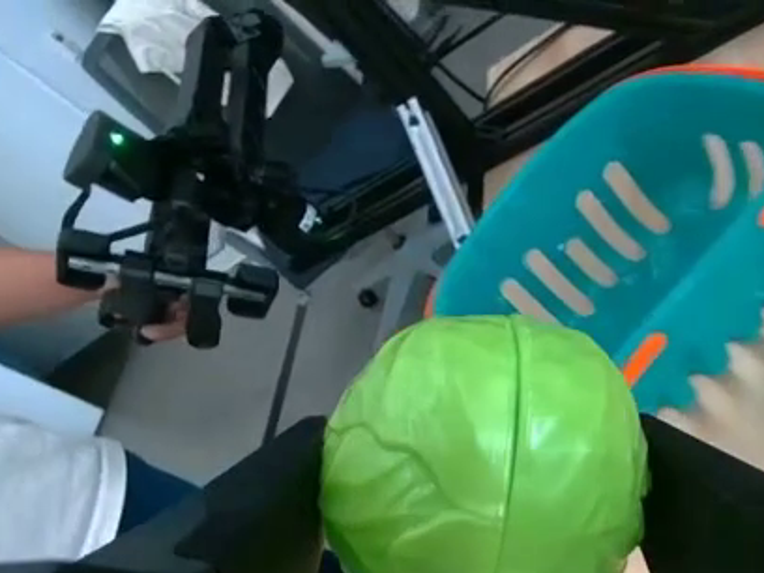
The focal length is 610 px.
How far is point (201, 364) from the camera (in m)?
3.10
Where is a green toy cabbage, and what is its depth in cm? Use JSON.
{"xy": [484, 467], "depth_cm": 8.2}
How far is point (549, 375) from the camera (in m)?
0.09
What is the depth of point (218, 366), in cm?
295.5
